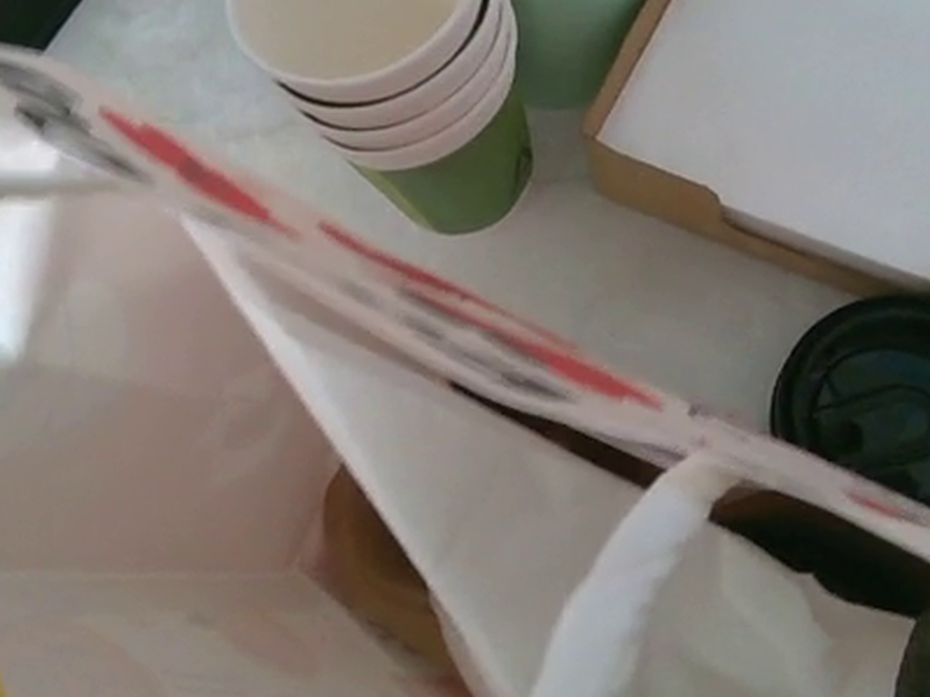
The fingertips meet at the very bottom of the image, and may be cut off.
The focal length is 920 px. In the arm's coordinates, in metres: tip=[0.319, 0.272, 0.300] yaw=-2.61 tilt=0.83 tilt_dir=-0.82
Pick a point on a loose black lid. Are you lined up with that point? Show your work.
Loose black lid: at (910, 406)
Going straight down, the gripper lands at: (622, 669)
Error right in the picture ≈ 0.111 m
Error up in the picture ≈ 0.089 m
Picture right, in the arm's axes = (cos(yaw), sin(yaw)) = (cos(-2.61), sin(-2.61)) = (-0.862, -0.507)
Picture up, in the arm's axes = (-sin(yaw), cos(yaw)) = (0.507, -0.862)
Move = error right × picture right + error up × picture up = 0.111 × (-0.862, -0.507) + 0.089 × (0.507, -0.862) = (-0.051, -0.133) m
Target = tip + move = (0.319, 0.272) + (-0.051, -0.133) = (0.268, 0.139) m
Distance to move = √((-0.051)² + (-0.133)²) = 0.142 m
Lined up (within 0.02 m)? 0.142 ≥ 0.02, so no
